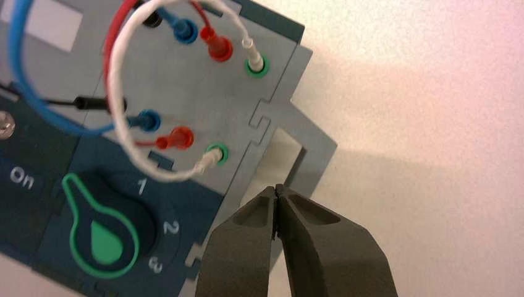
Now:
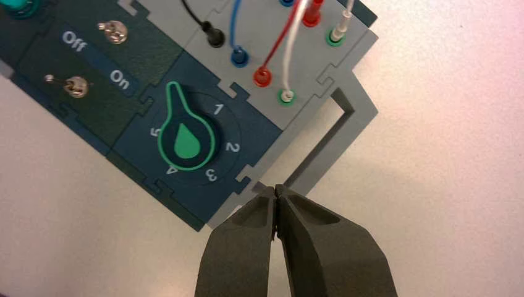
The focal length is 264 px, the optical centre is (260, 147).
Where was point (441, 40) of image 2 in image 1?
[408, 21]
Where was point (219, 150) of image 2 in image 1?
[156, 234]
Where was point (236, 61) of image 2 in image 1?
[145, 126]
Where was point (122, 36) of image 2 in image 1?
[10, 127]
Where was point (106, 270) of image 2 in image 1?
out of view
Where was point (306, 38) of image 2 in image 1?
[222, 76]
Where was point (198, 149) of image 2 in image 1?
[120, 248]
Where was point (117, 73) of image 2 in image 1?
[17, 171]
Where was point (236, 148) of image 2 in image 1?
[176, 228]
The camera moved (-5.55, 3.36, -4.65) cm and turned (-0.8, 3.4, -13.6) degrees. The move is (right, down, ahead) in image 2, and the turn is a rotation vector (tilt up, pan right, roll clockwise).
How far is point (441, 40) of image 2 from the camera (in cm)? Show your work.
In image 1: (408, 21)
Lens distortion: small
Corrected for the turn = (408, 21) rotated by (0.8, -3.4, 13.6) degrees = (414, 56)
Disparity in x = 414 - 441 = -27 px
Pixels from centre = 414 - 260 = 154 px
Depth = (focal length * move right - pixels from centre * move ahead) / disparity = (264 * (-5.55) - 154 * (-4.65)) / (-27) = (-1465.2 - (-716.1)) / (-27) = -749.1 / (-27) = 27.7 cm
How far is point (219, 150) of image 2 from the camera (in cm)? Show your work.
In image 1: (156, 234)
Lens distortion: small
Corrected for the turn = (156, 234) rotated by (0.8, -3.4, 13.6) degrees = (120, 203)
Disparity in x = 120 - 219 = -99 px
Pixels from centre = 120 - 260 = -140 px
Depth = (focal length * move right - pixels from centre * move ahead) / disparity = (264 * (-5.55) - (-140) * (-4.65)) / (-99) = (-1465.2 - 651) / (-99) = -2116.2 / (-99) = 21.4 cm
